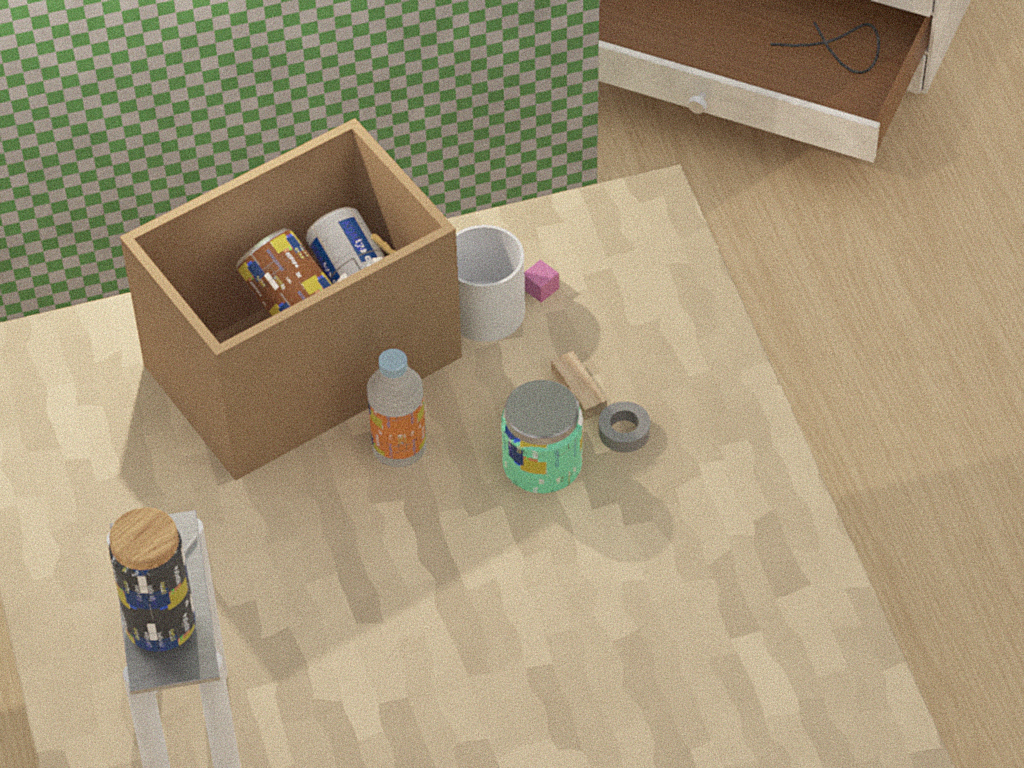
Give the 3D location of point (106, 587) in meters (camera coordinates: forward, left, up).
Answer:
(3.115, 0.433, -0.217)

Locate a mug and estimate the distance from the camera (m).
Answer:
[490,282], 3.366 m

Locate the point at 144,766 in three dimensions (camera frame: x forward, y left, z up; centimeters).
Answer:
(285.4, 35.9, -37.4)

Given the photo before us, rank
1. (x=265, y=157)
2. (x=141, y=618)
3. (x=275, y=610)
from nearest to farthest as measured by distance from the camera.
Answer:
(x=141, y=618) < (x=275, y=610) < (x=265, y=157)

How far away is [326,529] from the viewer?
10.360 feet

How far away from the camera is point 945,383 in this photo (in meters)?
4.054

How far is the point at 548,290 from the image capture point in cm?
334.6

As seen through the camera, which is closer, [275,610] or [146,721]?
[146,721]

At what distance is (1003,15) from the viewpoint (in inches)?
177.18

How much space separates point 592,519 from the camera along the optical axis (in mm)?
3160

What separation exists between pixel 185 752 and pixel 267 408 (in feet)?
1.284

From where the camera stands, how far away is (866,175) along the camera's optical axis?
4.298 m

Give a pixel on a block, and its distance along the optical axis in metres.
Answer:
(579, 384), 3.250 metres

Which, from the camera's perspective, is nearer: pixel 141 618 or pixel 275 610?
pixel 141 618

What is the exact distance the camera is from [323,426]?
3231 mm

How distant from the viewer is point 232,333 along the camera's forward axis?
3.326 metres

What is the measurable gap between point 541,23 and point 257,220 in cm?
66.0

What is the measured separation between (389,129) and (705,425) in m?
0.780

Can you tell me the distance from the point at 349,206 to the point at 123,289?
2.202 ft
